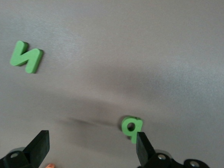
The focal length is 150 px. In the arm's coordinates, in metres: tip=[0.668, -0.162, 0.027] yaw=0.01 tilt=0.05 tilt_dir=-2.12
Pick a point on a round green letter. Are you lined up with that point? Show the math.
Round green letter: pixel (131, 126)
Spot straight below the gripper: (95, 127)
Gap right in the picture ≈ 0.047 m
Gap up in the picture ≈ 0.003 m
Picture right, in the arm's axes = (cos(yaw), sin(yaw)) = (cos(0.01), sin(0.01)) = (1.000, 0.010)
Picture up, in the arm's axes = (-sin(yaw), cos(yaw)) = (-0.010, 1.000)
Move = gap right * picture right + gap up * picture up = 0.047 * (1.000, 0.010) + 0.003 * (-0.010, 1.000) = (0.047, 0.003) m
New position = tip + move = (0.668, -0.162) + (0.047, 0.003) = (0.715, -0.159) m
Distance to move = sqrt(0.047^2 + 0.003^2) = 0.047 m
Lined up (within 0.02 m)? 0.047 >= 0.02, so no
